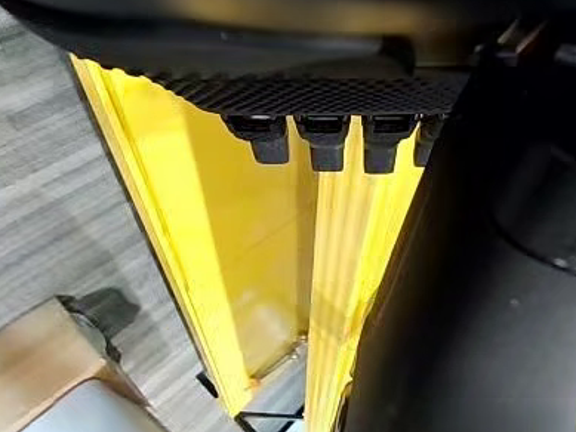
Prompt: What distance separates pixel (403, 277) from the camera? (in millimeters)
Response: 62

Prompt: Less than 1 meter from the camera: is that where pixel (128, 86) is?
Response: yep

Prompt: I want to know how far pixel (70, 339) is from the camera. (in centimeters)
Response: 90

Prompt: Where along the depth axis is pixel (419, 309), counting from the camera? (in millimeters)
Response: 59

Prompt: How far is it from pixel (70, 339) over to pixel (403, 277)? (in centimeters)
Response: 96

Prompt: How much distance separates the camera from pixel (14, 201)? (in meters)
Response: 0.80

